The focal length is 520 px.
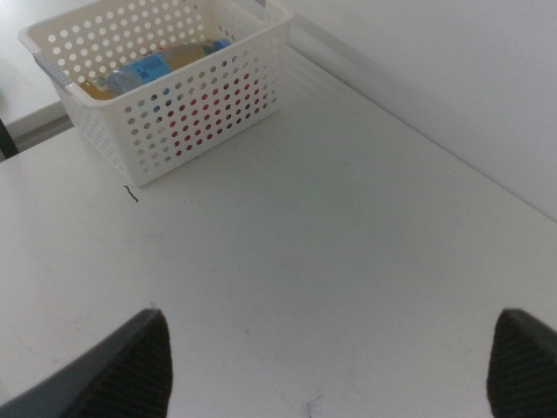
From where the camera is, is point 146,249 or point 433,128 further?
point 433,128

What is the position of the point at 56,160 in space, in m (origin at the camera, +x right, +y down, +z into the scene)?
(-0.284, -0.062, 0.690)

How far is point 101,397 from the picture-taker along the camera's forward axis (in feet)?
0.278

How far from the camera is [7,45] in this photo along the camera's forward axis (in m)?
0.835

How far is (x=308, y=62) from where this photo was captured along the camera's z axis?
0.829 m

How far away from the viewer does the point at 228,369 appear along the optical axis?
512mm

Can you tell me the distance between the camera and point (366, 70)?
2.450ft

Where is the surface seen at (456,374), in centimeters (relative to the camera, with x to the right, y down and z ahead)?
(17.5, 16.2, 50.9)

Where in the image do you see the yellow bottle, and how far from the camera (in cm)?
[182, 52], 73.2 cm

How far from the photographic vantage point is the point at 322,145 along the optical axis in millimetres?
709

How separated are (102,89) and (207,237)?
0.246m

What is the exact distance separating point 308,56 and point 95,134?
0.373 meters

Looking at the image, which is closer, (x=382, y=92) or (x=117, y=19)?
(x=117, y=19)

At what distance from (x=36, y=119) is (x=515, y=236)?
0.645 m

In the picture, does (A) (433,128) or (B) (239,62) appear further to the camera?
(A) (433,128)

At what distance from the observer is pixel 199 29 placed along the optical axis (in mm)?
739

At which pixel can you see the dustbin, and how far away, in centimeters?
(164, 86), 56.3 centimeters

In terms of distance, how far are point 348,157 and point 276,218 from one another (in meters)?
0.141

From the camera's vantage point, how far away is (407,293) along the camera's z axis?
567 mm
